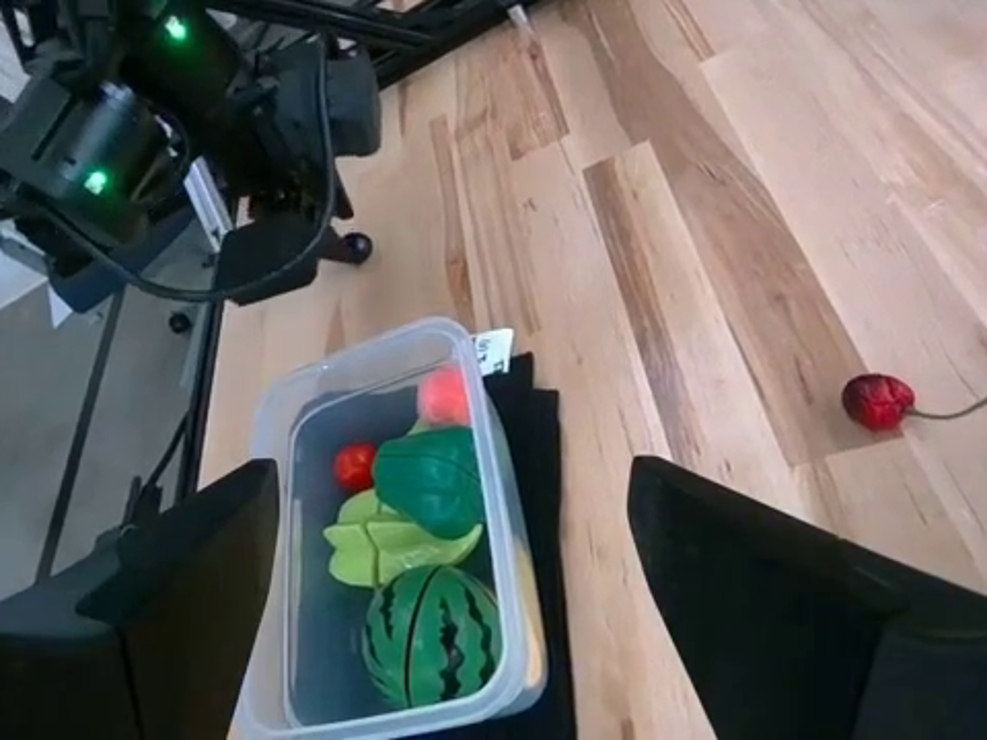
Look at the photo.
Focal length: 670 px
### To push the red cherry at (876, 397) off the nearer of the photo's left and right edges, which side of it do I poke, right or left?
left

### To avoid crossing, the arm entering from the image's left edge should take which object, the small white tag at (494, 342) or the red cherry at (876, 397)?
the small white tag

